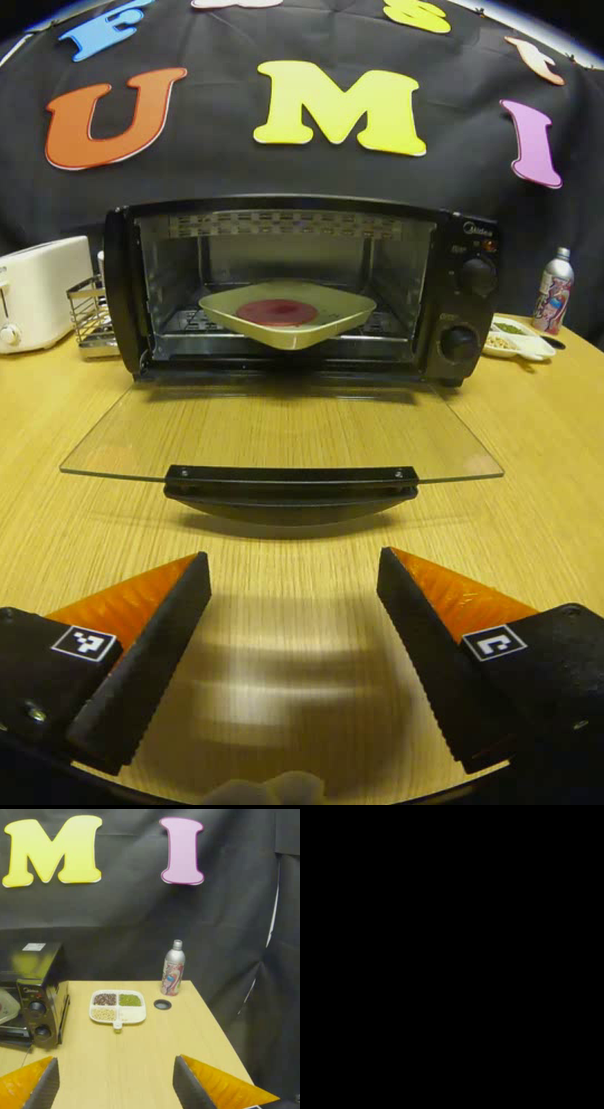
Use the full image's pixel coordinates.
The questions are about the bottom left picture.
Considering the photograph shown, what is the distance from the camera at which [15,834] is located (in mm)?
608

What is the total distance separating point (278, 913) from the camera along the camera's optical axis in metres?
0.886

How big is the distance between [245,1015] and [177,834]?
990 millimetres

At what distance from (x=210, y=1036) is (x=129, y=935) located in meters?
0.494

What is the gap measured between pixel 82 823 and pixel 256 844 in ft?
2.327

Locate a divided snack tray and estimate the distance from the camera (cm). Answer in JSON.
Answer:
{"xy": [117, 1006], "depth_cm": 61.9}

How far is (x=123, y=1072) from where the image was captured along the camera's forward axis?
1.373ft

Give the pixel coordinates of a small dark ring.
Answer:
(163, 1003)

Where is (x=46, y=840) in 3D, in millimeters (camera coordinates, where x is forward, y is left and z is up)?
(652, 341, 491)

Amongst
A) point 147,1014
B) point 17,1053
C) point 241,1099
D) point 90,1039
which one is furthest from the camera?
point 147,1014

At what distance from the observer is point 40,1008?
394 millimetres

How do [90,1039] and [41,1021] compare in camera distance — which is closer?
[41,1021]

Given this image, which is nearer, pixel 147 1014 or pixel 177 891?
pixel 147 1014

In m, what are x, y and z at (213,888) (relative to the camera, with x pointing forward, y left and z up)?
(0.842, -0.258, 0.315)

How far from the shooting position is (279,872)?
2.768 ft

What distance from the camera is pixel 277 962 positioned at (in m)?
0.898

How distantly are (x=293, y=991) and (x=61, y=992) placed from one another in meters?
0.851

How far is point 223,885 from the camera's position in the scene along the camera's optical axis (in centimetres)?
84.7

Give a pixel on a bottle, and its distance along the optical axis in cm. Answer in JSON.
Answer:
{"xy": [174, 969], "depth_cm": 69.4}

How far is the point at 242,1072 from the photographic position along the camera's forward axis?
42.8 centimetres
